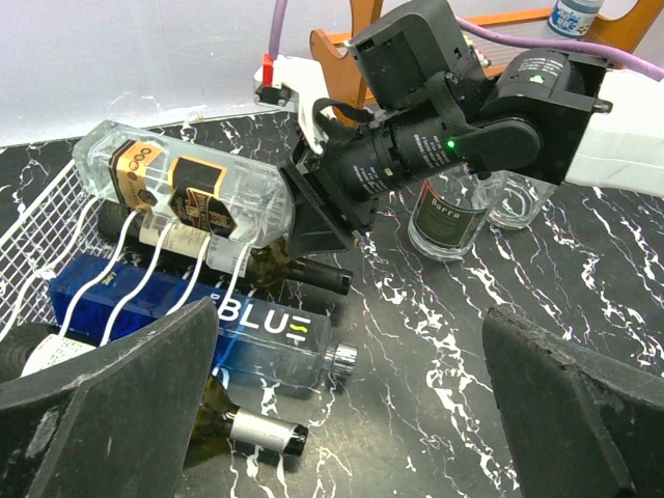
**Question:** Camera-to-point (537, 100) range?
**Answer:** 10.2 inches

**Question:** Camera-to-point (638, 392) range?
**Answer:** 2.8 inches

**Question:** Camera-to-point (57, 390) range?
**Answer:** 2.9 inches

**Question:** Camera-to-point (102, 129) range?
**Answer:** 17.7 inches

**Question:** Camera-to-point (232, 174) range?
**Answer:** 16.9 inches

